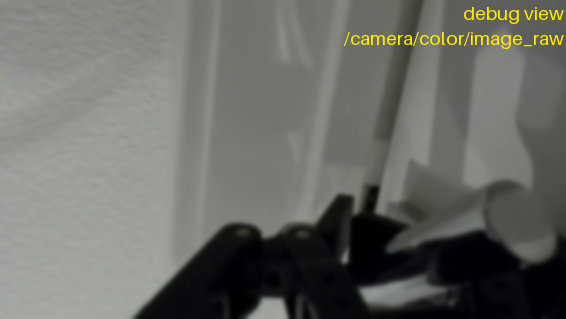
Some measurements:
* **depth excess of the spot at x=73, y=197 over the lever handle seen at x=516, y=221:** 7.0 inches
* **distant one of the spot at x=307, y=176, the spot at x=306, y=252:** the spot at x=307, y=176
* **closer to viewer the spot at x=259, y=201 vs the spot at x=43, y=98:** the spot at x=259, y=201
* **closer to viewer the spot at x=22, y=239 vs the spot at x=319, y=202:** the spot at x=319, y=202
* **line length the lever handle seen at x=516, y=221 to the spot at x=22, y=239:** 13.2 inches
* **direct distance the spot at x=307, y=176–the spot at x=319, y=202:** 0.7 inches
